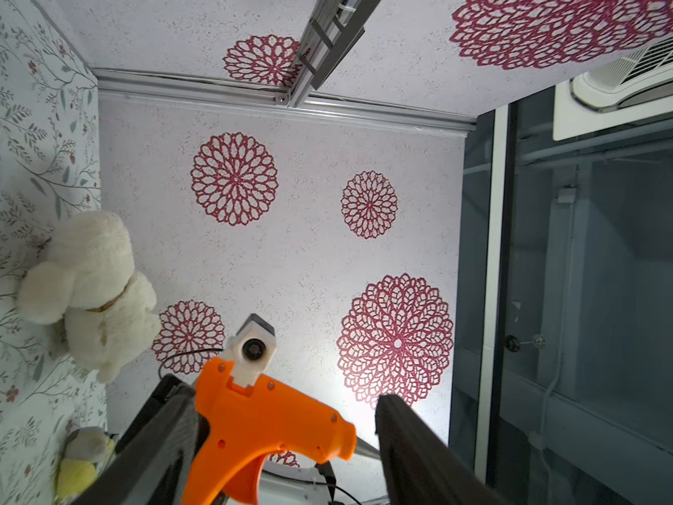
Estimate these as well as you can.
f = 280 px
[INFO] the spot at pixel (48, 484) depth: 32.8 cm
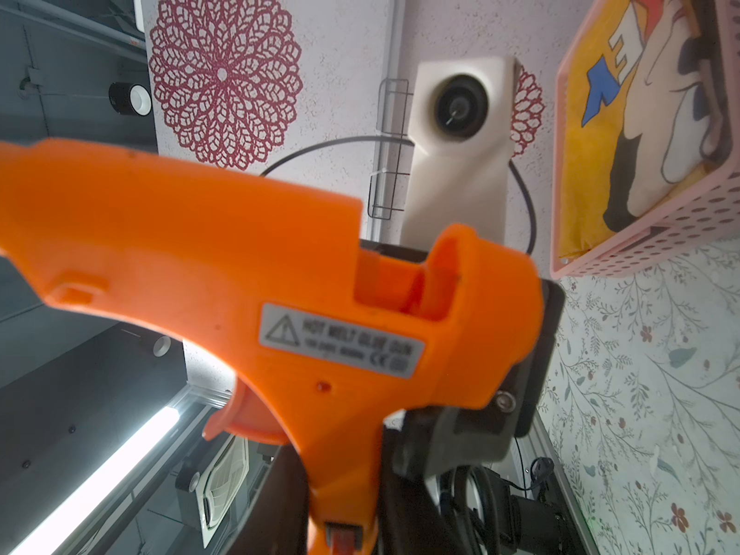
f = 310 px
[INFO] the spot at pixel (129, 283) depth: 5.8 cm
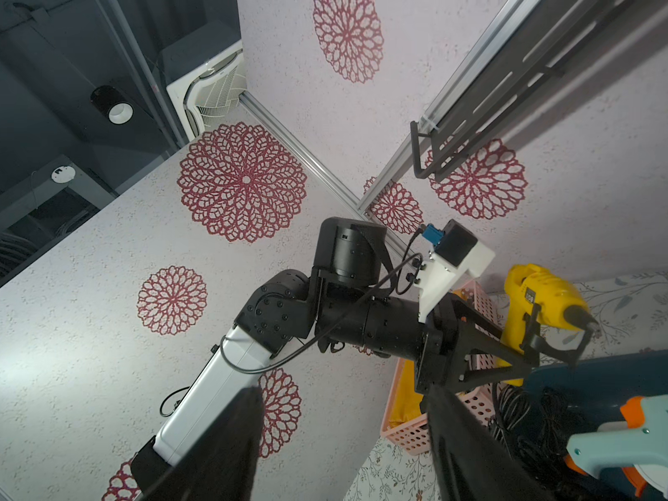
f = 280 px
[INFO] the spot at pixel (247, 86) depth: 90.3 cm
